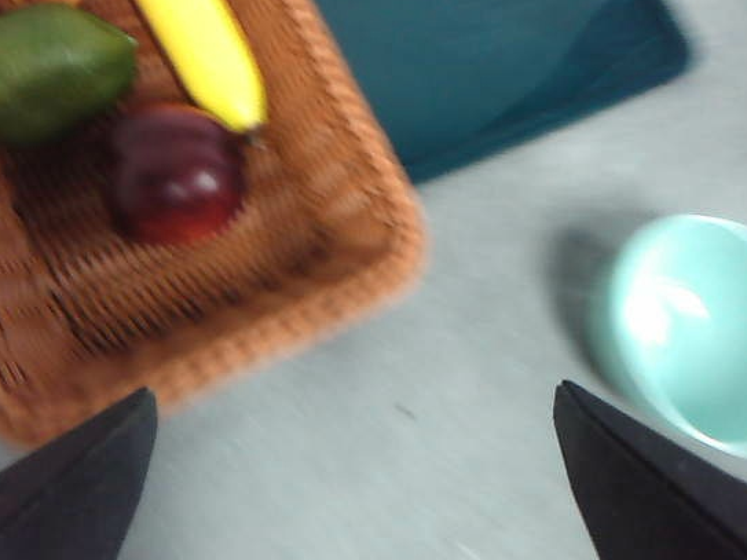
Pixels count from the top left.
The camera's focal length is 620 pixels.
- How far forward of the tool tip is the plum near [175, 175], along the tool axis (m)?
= 0.151
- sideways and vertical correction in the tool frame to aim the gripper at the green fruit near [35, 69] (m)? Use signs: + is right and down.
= [-0.141, -0.050]
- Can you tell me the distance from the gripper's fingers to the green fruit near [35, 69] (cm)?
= 23.3
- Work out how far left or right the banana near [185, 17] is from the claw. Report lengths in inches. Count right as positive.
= -3.3
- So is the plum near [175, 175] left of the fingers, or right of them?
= left
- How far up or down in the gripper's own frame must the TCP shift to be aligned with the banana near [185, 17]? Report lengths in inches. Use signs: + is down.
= -2.8
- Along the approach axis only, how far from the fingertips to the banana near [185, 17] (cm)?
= 21.9
